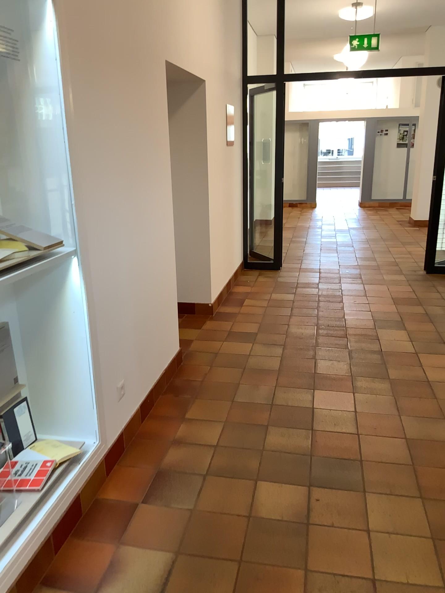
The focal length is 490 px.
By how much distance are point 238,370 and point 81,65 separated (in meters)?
2.27

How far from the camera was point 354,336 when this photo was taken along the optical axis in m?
4.18

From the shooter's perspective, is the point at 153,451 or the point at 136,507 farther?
the point at 153,451

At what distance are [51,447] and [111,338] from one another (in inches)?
23.2

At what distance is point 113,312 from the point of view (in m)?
2.56

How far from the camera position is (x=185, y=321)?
179 inches

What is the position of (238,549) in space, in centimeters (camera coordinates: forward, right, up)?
(199, 7, -104)

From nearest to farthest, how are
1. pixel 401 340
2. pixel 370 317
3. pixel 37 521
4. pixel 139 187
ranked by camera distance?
pixel 37 521, pixel 139 187, pixel 401 340, pixel 370 317

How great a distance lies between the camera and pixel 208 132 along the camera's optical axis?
4.47m

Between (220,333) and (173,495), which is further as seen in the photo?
(220,333)

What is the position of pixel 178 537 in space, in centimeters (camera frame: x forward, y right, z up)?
(206, -18, -103)

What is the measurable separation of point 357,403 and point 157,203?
178 centimetres

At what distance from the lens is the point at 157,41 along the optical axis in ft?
9.86

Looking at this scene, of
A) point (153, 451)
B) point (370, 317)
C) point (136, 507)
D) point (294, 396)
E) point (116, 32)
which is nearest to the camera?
point (136, 507)

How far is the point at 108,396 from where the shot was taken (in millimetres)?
2555

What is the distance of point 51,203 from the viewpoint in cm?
214

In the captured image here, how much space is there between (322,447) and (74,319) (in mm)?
1457

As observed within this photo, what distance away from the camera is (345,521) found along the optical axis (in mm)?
2123

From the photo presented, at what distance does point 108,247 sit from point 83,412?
815mm

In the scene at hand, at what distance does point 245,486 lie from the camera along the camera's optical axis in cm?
237

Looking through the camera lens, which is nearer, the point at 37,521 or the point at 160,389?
the point at 37,521

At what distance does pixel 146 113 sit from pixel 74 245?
1.09 metres

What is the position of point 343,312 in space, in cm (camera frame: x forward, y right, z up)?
(475, 117, -22)
